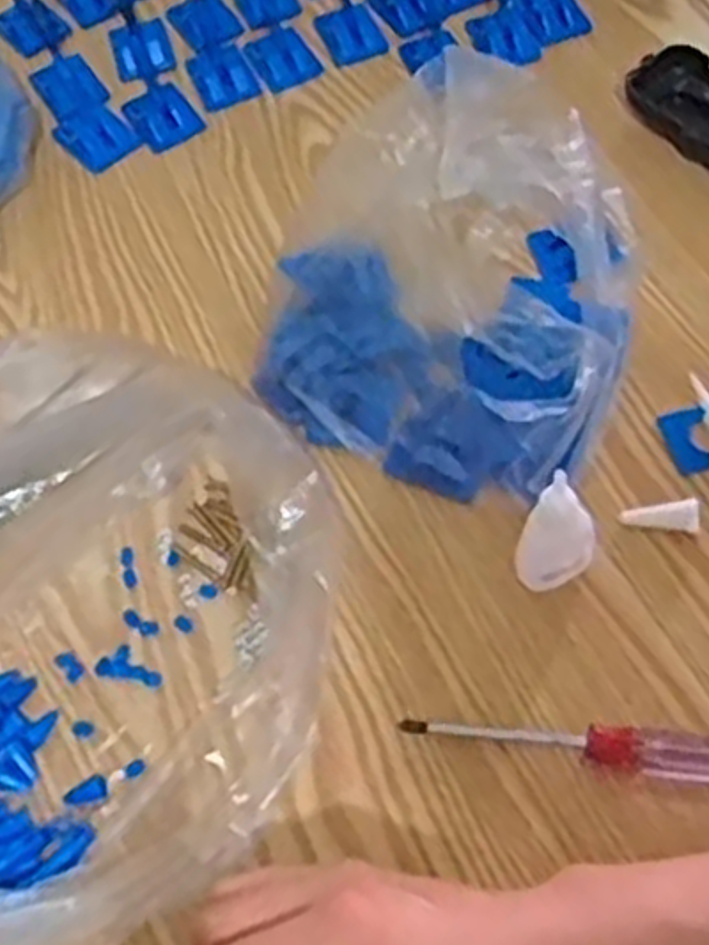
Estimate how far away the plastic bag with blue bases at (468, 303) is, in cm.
59.0
